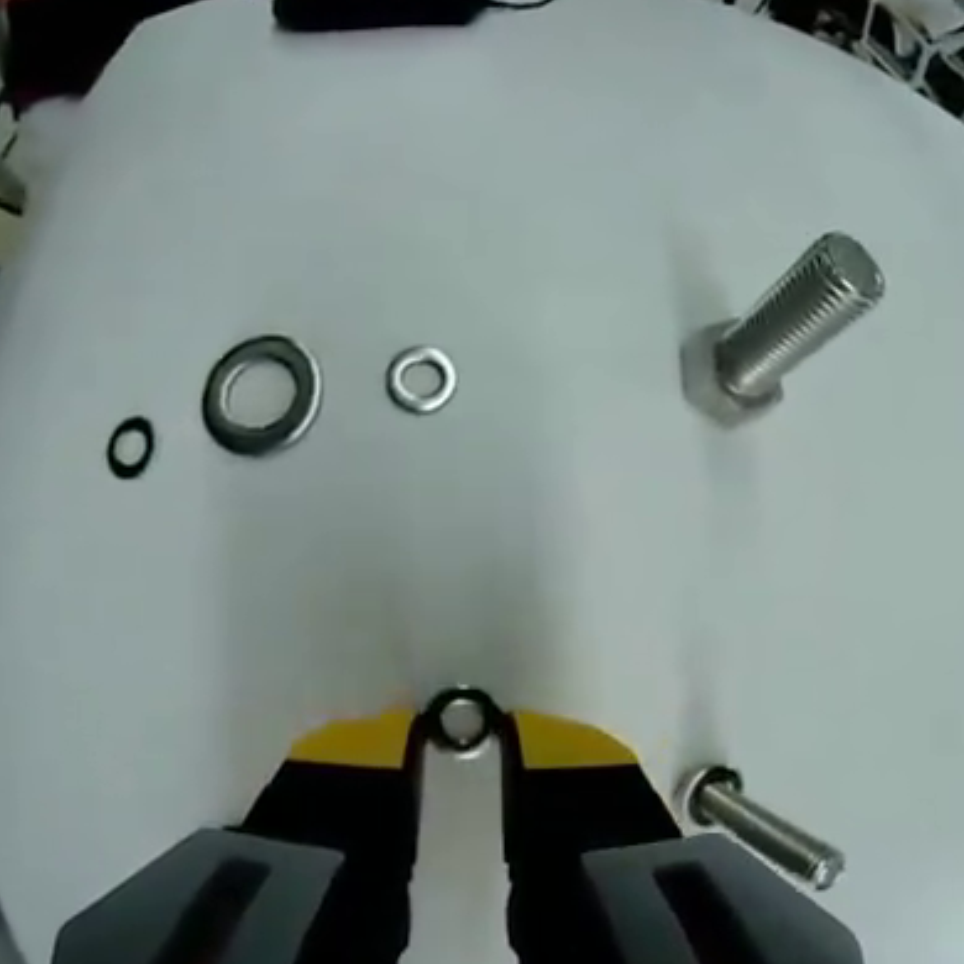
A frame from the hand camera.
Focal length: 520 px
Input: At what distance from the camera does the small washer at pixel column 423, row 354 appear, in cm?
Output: Estimated at 14.3 cm.
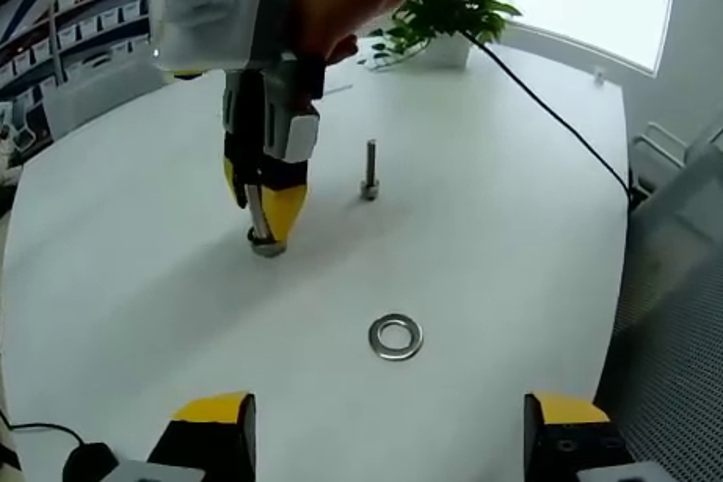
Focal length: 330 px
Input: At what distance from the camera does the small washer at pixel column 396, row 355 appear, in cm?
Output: Estimated at 20.8 cm.
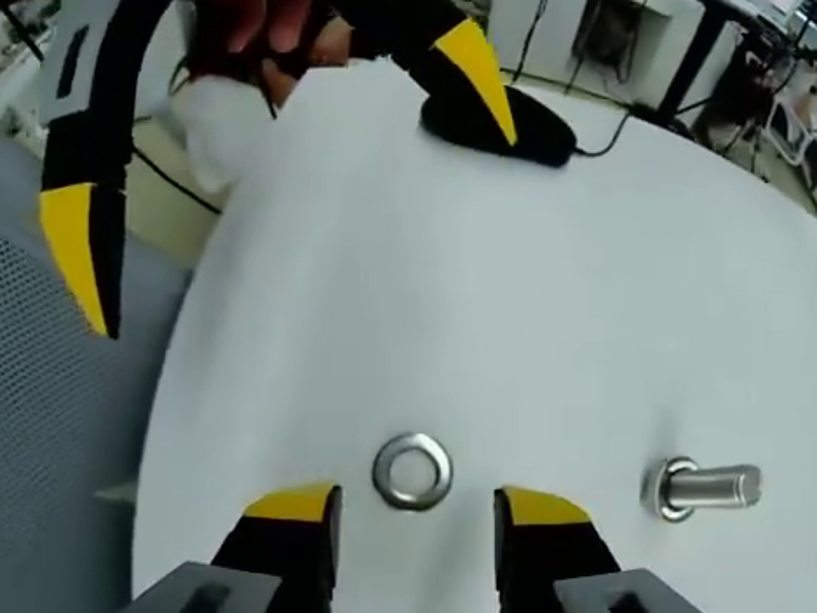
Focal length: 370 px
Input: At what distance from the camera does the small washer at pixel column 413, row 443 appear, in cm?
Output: Estimated at 16.2 cm.
